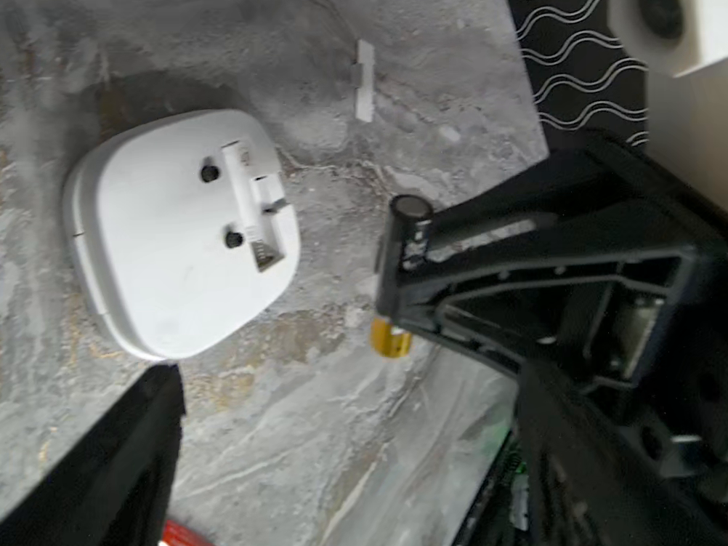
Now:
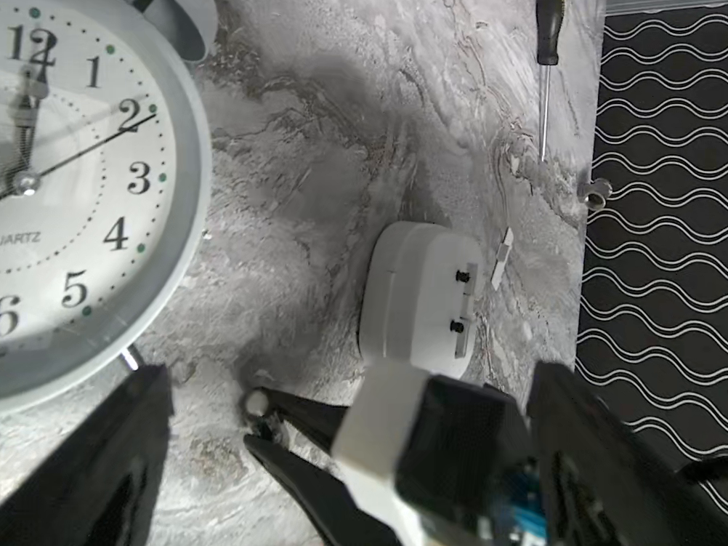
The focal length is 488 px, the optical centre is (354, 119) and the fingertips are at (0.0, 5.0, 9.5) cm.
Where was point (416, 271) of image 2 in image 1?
[96, 219]
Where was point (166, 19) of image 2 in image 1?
out of view
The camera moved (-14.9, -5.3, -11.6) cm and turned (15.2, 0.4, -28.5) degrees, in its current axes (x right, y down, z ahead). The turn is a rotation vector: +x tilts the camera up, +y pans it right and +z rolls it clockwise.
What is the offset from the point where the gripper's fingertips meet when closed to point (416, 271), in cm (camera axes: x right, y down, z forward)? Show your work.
Match in image 1: (96, 219)
Lens distortion: small
With the camera's turn undone = (96, 219) rotated by (-15.2, -0.4, 28.5) degrees = (27, 209)
Parallax in x = 27 - 416 = -389 px
Pixels from centre = 27 - 354 = -327 px
Depth = (focal length * move right - pixels from centre * move ahead) / parallax = (488 * (-14.9) - (-327) * (-11.6)) / (-389) = (-7271.2 - 3793.2) / (-389) = -11064.4 / (-389) = 28.4 cm
Right of the camera: about 3.7 cm
Down from the camera: about 8.3 cm
From the fingertips = (right, down, depth) - fingertips = (3.7, 8.3, 28.4) - (0.0, 5.0, 9.5) = (3.7, 3.3, 18.9) cm
Would the fingertips close on that exact spot? no
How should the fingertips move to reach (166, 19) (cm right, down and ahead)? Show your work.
Match in image 1: out of view, so can't triangulate
Depth by eye: about 15.8 cm
Right of the camera: about -6.1 cm
Down from the camera: about -3.0 cm
From the fingertips = (right, down, depth) - fingertips = (-6.1, -3.0, 15.8) - (0.0, 5.0, 9.5) = (-6.1, -8.0, 6.3) cm
Would the fingertips close on that exact spot? no
